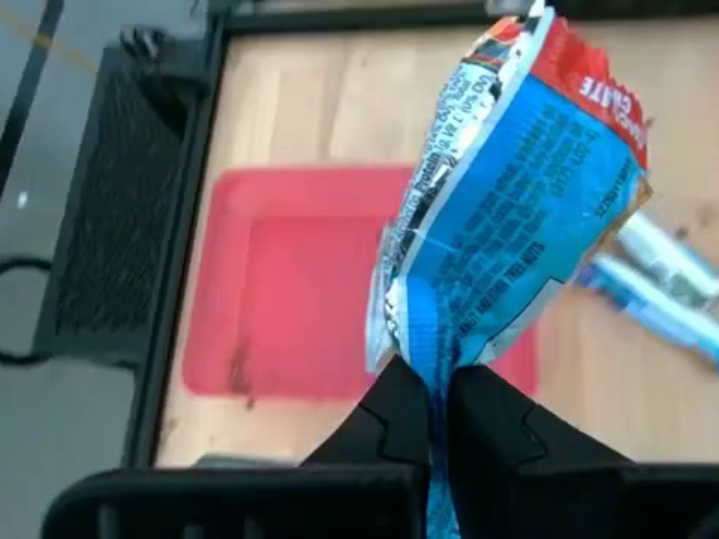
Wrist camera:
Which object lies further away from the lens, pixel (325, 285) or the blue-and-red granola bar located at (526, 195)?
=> Pixel (325, 285).
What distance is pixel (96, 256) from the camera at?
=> 79.2 cm.
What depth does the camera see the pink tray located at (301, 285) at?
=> 43.6 cm.
